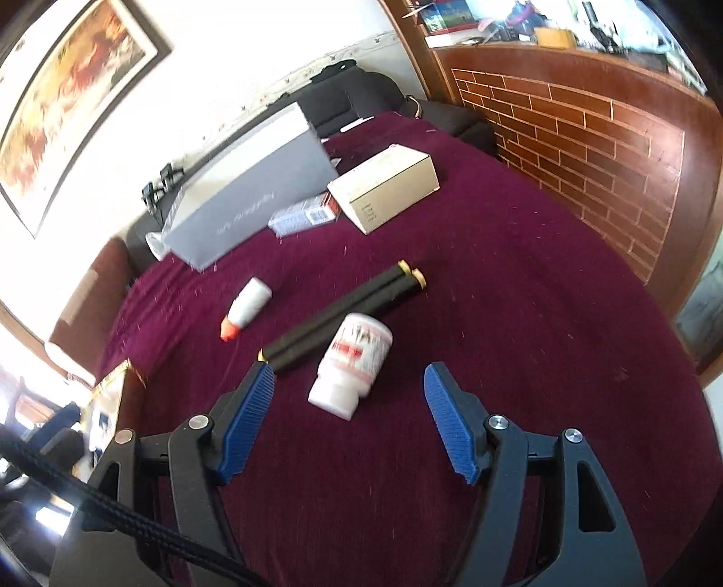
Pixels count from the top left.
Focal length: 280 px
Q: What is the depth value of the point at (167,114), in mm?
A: Roughly 1106mm.
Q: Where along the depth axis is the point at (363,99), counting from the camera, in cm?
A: Roughly 113.1cm from the viewpoint.
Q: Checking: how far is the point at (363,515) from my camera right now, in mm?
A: It's roughly 126mm from the lens.
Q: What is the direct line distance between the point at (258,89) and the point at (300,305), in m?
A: approx 1.553m
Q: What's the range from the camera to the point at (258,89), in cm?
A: Roughly 118.1cm.
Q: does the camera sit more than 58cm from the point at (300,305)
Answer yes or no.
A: No.
